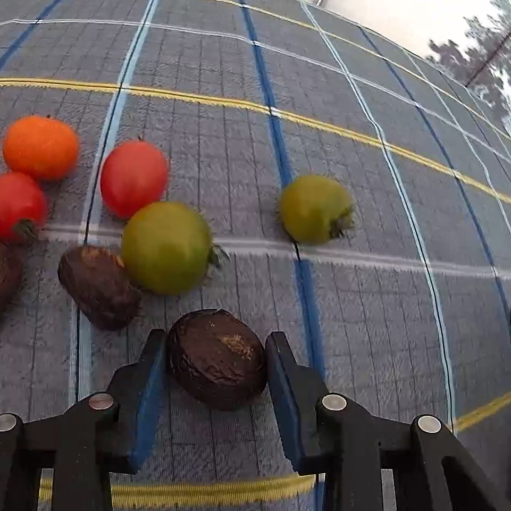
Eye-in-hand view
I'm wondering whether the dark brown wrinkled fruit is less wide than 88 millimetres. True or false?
True
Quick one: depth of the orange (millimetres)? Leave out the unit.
121
